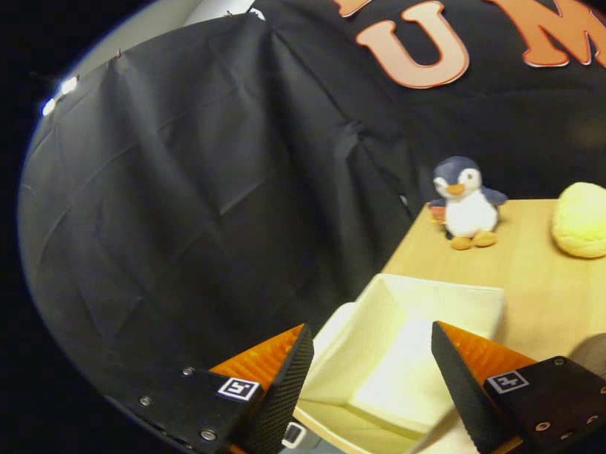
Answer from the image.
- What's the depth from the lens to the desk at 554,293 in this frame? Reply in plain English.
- The depth of the desk at 554,293 is 229 mm.
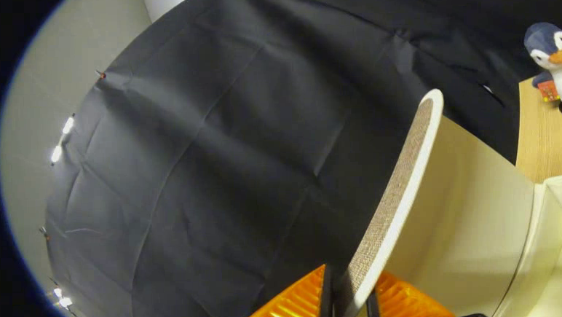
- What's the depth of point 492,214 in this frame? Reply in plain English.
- The depth of point 492,214 is 132 mm.
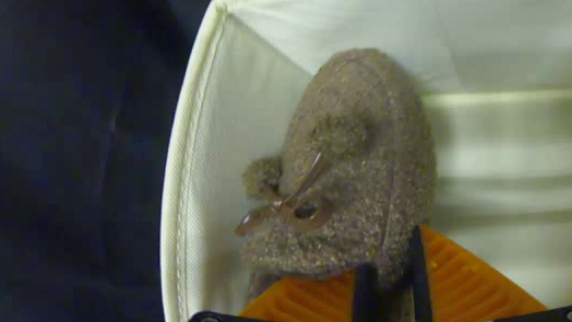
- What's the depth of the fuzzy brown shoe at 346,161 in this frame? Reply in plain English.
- The depth of the fuzzy brown shoe at 346,161 is 138 mm.
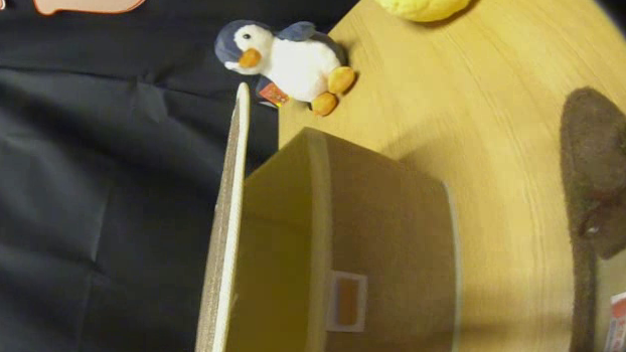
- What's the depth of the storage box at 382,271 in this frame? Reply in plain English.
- The depth of the storage box at 382,271 is 213 mm.
